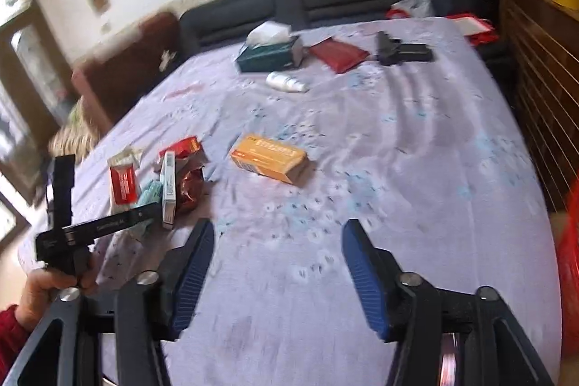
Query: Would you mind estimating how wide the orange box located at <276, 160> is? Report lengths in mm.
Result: Roughly 50 millimetres.
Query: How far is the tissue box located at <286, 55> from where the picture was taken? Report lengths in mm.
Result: 570 millimetres, roughly.
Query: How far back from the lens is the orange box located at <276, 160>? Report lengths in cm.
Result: Its depth is about 34.3 centimetres.
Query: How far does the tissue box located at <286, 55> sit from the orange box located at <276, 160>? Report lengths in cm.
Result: 31.3 centimetres or so.
